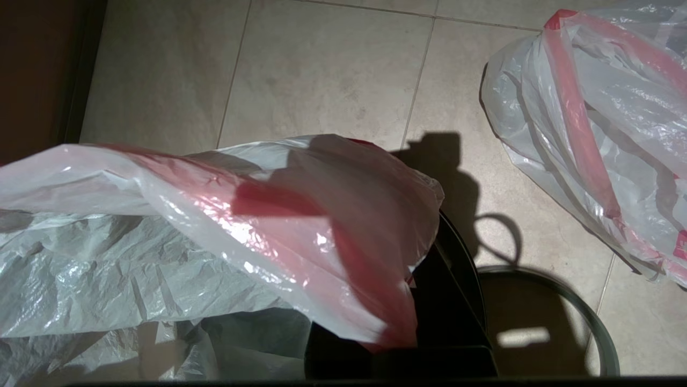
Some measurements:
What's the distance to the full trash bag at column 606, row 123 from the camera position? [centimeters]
approx. 35.5 centimeters

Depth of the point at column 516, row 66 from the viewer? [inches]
approx. 14.6 inches

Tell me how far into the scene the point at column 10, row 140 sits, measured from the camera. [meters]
approx. 0.545 meters

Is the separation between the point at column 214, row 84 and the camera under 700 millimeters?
yes

